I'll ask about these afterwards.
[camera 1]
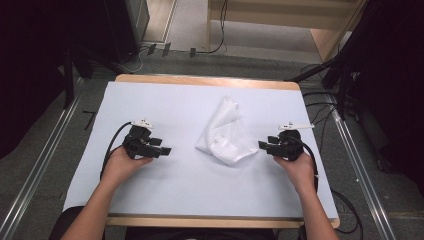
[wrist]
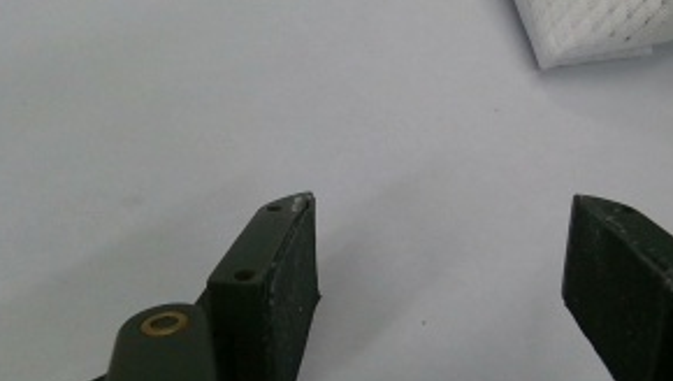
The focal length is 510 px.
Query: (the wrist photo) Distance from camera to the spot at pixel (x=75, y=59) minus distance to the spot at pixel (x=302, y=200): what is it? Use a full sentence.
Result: The spot at pixel (x=75, y=59) sits deeper in the scene than the spot at pixel (x=302, y=200), by 1.9 inches.
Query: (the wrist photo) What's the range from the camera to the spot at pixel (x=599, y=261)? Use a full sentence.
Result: The distance from the camera to the spot at pixel (x=599, y=261) is 3.4 inches.
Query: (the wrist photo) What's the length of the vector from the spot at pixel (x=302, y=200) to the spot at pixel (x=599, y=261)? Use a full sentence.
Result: The straight-line distance between the spot at pixel (x=302, y=200) and the spot at pixel (x=599, y=261) is 2.2 inches.
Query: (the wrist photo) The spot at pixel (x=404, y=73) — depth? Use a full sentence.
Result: The camera sees the spot at pixel (x=404, y=73) at a depth of 6.5 inches.
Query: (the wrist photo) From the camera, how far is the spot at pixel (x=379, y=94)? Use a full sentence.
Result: By my estimate, the spot at pixel (x=379, y=94) is 6.3 inches from the camera.
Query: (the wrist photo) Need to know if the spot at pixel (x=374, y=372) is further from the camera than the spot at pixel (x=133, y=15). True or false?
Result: false
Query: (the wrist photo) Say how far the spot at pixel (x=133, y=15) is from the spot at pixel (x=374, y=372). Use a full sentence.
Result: The spot at pixel (x=133, y=15) and the spot at pixel (x=374, y=372) are 4.9 inches apart.
